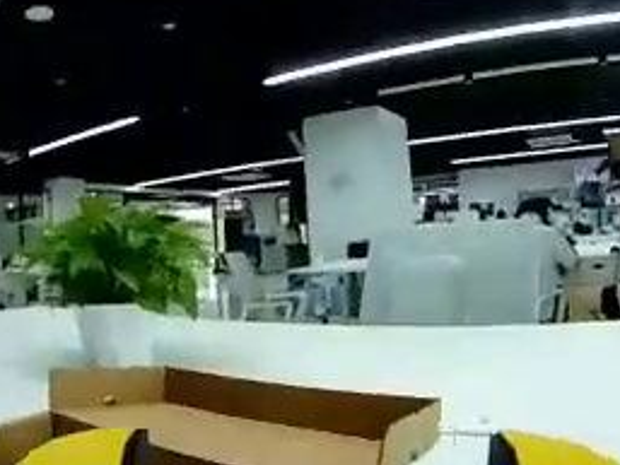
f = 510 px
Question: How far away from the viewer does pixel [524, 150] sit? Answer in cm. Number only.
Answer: 449.2

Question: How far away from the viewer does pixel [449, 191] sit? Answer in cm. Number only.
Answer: 469.8

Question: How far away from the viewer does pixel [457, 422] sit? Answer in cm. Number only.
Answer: 50.4

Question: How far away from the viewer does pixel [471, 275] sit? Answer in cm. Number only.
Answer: 116.0

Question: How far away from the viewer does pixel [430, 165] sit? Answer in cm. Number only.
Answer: 472.7

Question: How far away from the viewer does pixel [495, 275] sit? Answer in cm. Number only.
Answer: 112.7

